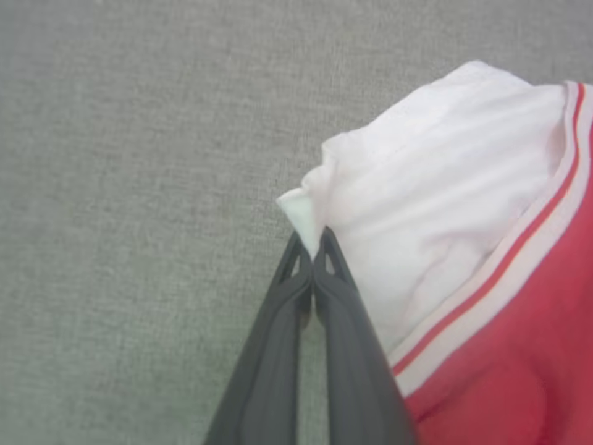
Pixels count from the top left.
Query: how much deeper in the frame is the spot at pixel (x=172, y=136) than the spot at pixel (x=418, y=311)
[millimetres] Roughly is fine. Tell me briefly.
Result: 21 mm more distance.
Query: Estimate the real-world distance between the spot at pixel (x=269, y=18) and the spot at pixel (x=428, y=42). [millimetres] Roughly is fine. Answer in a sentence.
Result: I get 83 mm.
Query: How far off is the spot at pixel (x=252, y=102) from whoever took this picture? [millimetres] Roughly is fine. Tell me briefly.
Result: Around 142 mm.
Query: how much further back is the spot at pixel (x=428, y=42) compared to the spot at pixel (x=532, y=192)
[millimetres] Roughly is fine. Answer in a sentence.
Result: I'd say 23 mm.
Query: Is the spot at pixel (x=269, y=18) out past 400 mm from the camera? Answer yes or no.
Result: no
